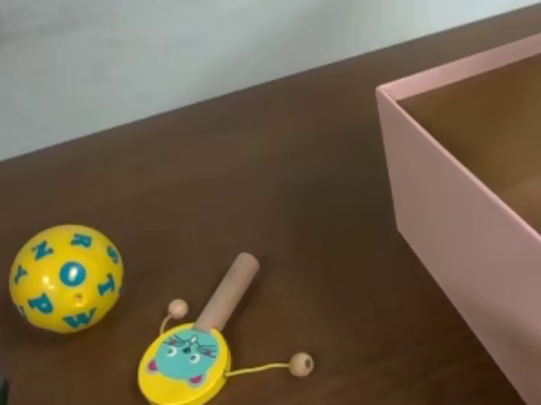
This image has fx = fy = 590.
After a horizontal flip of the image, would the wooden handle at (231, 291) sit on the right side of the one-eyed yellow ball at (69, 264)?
no
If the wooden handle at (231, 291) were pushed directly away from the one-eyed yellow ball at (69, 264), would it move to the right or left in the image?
right
